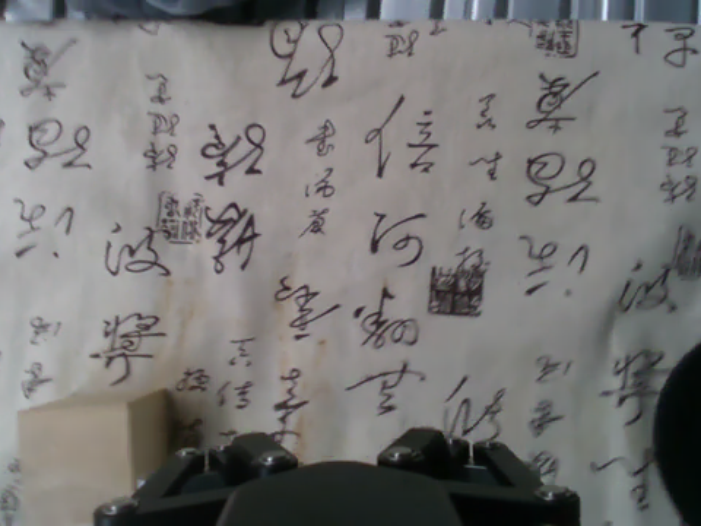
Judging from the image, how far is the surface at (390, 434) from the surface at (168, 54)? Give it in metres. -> Approximately 0.263 m.
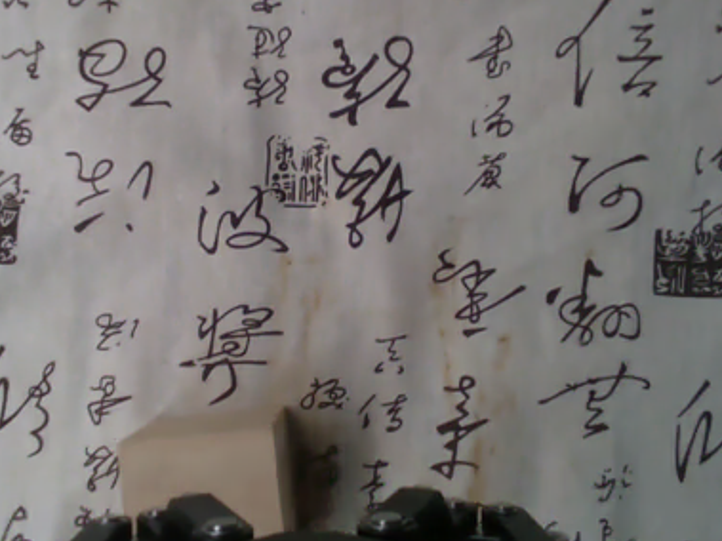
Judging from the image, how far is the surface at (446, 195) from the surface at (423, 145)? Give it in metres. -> Approximately 0.024 m.
